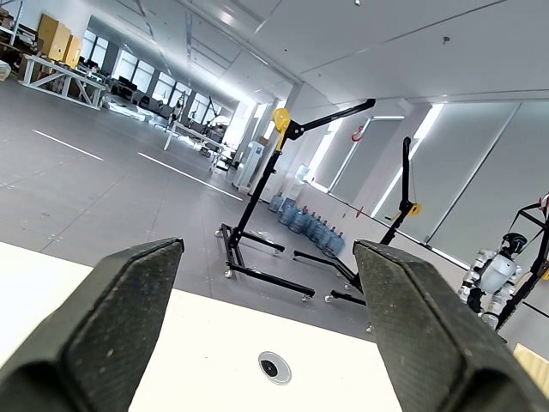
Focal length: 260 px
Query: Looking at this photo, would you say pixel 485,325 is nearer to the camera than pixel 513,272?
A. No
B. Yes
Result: B.
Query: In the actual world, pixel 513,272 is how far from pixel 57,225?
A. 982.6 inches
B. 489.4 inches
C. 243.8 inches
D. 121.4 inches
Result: D.
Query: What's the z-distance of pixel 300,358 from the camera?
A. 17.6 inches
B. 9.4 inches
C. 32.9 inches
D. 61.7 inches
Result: A.
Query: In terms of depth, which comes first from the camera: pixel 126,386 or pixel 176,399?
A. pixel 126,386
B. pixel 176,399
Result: A.
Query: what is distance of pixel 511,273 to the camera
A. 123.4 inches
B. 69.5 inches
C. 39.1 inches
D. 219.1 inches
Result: B.
